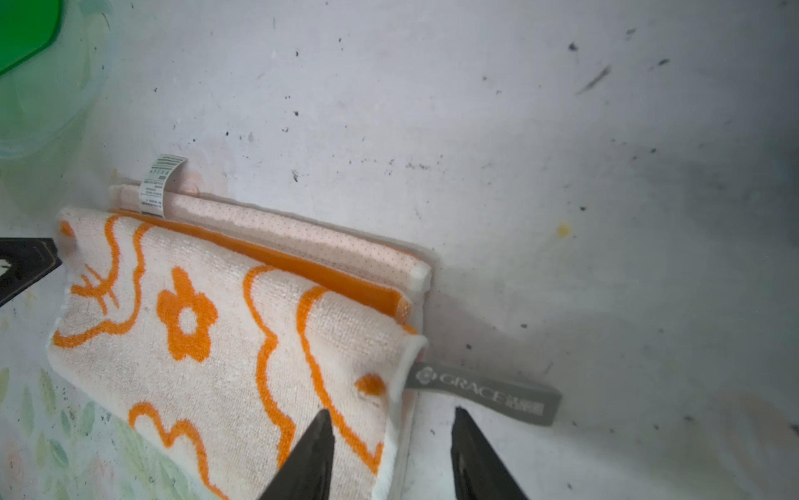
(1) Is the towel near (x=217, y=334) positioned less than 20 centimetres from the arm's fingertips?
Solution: yes
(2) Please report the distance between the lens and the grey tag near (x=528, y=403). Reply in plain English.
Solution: The grey tag near (x=528, y=403) sits 10.6 centimetres from the camera.
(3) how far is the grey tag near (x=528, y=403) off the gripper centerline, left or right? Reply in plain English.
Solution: The left/right gap between the gripper fingers and the grey tag near (x=528, y=403) measures 5.3 centimetres to the right.
